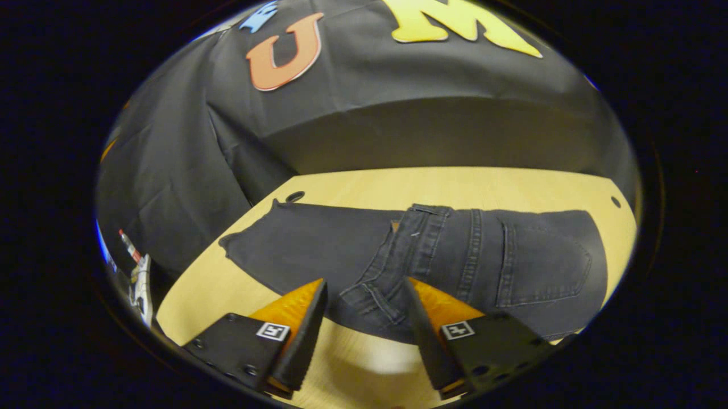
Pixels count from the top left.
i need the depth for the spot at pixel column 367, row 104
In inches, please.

I'd say 13.4 inches.

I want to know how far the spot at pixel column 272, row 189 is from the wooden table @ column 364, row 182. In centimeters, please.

I get 41.2 centimeters.

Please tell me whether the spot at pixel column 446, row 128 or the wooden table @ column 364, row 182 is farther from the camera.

Looks like the wooden table @ column 364, row 182.

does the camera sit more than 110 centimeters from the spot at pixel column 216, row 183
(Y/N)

N

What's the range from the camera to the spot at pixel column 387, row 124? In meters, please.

0.365 meters from the camera.

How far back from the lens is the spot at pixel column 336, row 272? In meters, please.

The camera is 0.212 meters from the spot at pixel column 336, row 272.

